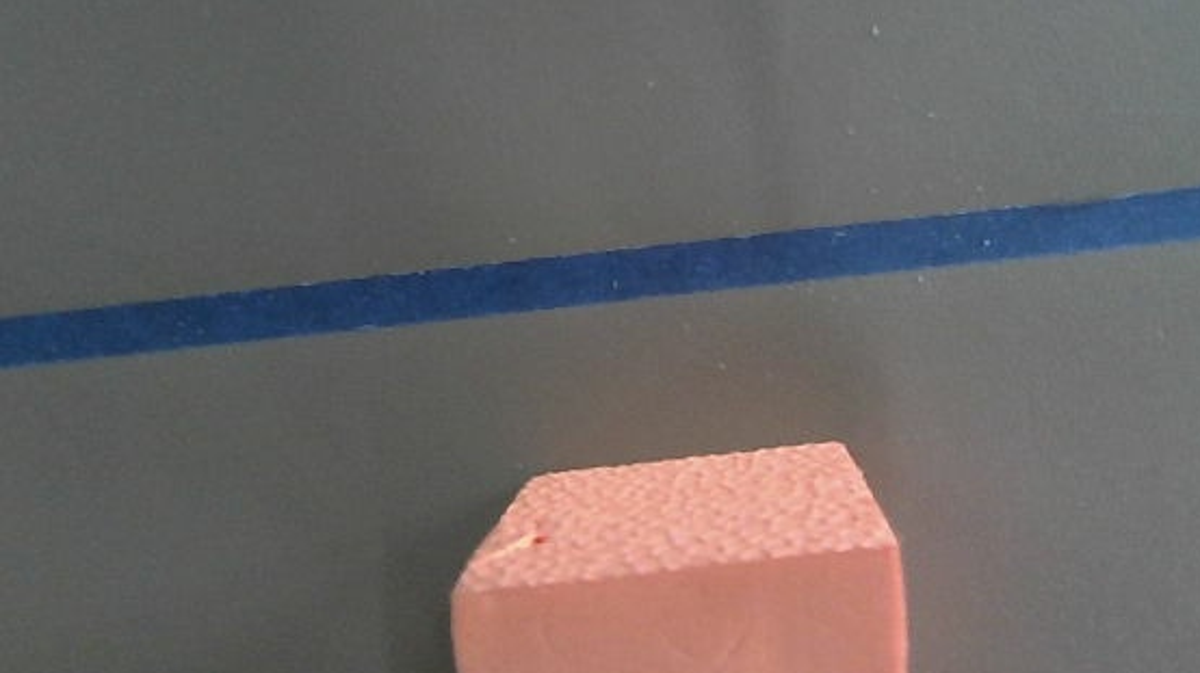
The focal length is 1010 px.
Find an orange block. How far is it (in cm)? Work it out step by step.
Location: (676, 594)
Endpoints: (458, 583), (904, 583)
Size in pixels = 904 − 458 = 446 px
Actual size ≈ 5.8 cm
Depth = focal length × actual size / size in pixels = 1010 × 5.8 / 446 = 13.1 cm
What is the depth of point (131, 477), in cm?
19.1
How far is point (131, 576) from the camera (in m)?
0.19
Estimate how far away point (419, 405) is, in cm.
19.0
